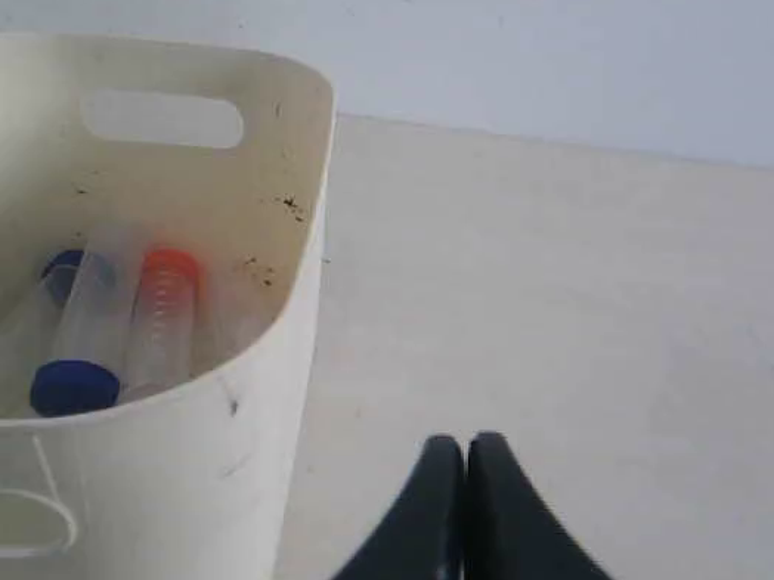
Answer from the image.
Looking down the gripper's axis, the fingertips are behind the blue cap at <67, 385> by 20.0 cm.
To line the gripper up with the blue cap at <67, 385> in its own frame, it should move 18.1 cm to the left and 8.5 cm down.
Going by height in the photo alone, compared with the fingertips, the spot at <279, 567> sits lower.
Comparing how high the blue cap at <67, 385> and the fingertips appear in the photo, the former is higher.
